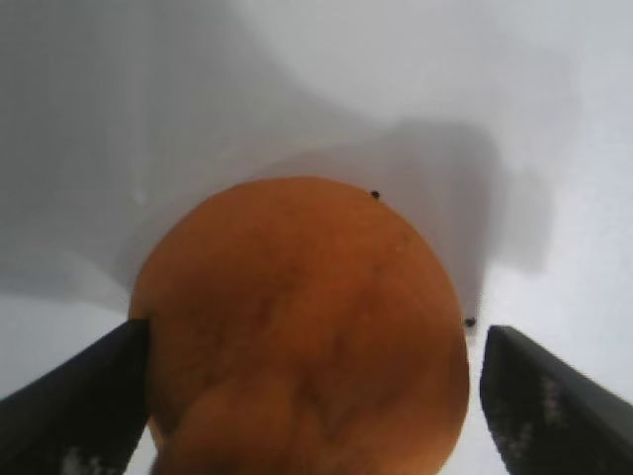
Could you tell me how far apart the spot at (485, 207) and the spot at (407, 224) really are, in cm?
2.0 centimeters
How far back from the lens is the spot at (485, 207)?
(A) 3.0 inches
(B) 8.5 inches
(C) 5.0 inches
C
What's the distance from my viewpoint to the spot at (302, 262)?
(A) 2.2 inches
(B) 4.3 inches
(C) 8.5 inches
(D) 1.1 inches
B
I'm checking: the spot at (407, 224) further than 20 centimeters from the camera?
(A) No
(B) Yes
A
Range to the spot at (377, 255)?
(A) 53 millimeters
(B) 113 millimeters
B
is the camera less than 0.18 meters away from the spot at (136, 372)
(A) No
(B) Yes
B
